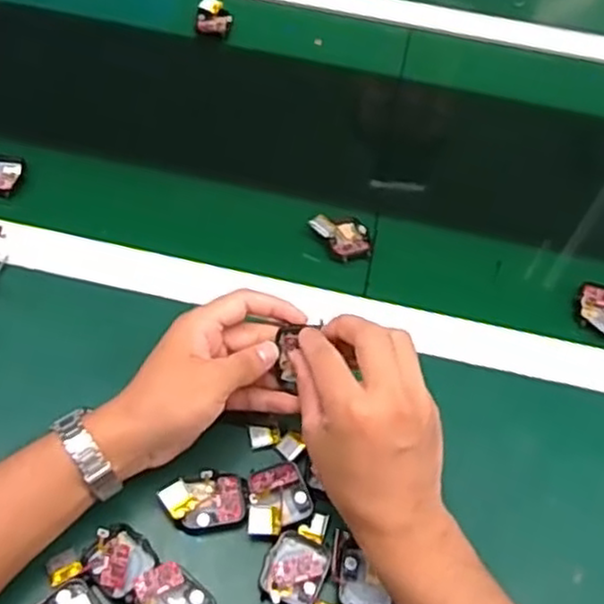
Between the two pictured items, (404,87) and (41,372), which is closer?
(41,372)

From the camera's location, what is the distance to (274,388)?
47.5 cm

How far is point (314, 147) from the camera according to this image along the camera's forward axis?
128.3 cm

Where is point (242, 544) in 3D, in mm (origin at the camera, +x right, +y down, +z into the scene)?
(-38, 157, 454)

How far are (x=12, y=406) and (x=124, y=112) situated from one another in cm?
84.0

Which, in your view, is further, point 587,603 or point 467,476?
point 467,476

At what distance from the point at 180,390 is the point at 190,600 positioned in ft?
0.422

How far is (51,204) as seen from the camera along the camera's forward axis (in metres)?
0.606

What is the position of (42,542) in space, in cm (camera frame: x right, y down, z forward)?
(-15.2, 14.1, 40.5)

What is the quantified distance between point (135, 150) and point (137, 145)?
0.40 inches

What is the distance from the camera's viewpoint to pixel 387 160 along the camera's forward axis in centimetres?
127.7

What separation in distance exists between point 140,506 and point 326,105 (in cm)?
95.3

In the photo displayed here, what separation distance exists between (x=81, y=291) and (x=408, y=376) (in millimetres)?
295

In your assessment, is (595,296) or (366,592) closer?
(366,592)

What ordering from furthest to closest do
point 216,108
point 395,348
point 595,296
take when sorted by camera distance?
point 216,108 > point 595,296 > point 395,348

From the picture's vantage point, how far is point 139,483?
1.472ft

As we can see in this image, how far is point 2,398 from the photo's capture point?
525 mm

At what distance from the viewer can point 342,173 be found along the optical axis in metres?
1.295

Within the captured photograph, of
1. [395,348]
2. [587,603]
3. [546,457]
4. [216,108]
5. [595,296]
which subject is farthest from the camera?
[216,108]

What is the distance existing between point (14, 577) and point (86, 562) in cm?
4.2

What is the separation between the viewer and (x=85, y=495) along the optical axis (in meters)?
0.412

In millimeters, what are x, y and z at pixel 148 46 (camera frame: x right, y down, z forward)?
(-248, -411, 1160)

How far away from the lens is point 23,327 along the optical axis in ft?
1.788
